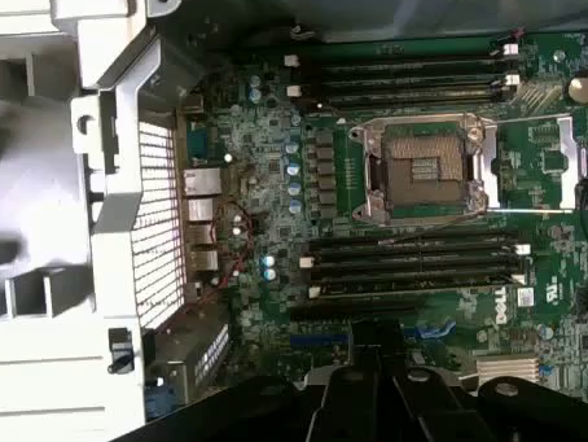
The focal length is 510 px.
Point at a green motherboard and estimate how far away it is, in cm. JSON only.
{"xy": [298, 182], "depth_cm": 35.8}
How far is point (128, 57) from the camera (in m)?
0.216
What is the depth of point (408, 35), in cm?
34.7
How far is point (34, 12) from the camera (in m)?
0.370
